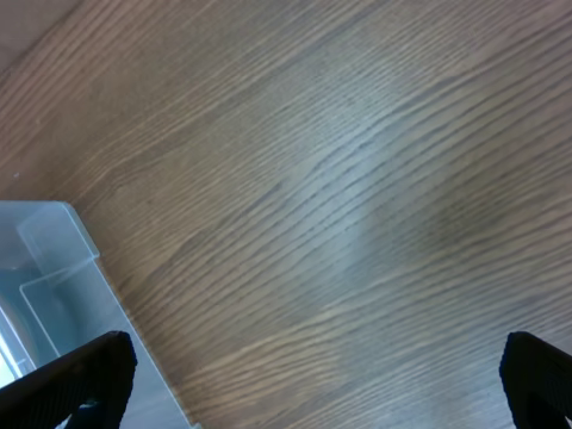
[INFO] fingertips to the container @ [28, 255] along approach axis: 27 cm
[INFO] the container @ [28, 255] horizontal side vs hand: left
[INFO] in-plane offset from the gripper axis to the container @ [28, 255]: left 30 cm, down 14 cm
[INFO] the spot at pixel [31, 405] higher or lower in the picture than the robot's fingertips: lower
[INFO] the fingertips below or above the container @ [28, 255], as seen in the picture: below
